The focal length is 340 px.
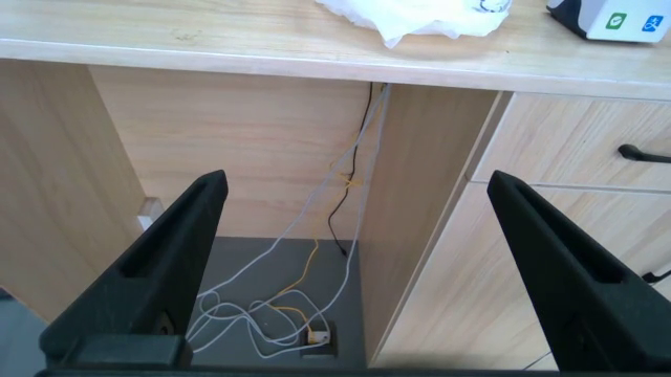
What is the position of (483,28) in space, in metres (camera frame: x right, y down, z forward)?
(0.142, -0.158, 0.329)

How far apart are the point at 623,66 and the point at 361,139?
671mm

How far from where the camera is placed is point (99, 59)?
0.280 m

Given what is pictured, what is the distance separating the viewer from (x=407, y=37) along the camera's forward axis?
0.349 metres

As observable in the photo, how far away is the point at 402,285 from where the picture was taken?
714mm

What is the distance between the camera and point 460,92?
1.569 ft

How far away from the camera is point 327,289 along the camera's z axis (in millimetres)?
1205

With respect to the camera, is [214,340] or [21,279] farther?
[214,340]

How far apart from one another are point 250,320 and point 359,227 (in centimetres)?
48.3

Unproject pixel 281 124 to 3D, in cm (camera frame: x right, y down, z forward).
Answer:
(-15.0, -19.4, 96.3)

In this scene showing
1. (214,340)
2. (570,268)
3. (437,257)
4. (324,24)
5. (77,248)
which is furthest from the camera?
(214,340)

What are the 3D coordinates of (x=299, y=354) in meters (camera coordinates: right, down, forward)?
(-0.112, 0.499, 1.073)

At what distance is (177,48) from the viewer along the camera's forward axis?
28.4 cm

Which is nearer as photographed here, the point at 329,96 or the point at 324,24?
the point at 324,24

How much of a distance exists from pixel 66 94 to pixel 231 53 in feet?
2.368

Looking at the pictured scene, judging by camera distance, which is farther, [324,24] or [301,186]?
[301,186]

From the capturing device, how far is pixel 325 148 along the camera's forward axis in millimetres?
1020

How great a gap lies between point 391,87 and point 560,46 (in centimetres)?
49.0

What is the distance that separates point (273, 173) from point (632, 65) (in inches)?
35.33

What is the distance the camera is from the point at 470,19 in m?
0.346

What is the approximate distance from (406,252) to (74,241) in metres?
0.767

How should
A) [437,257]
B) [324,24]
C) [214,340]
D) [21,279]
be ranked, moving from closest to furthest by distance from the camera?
[324,24] < [437,257] < [21,279] < [214,340]

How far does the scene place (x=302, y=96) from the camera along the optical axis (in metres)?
0.900
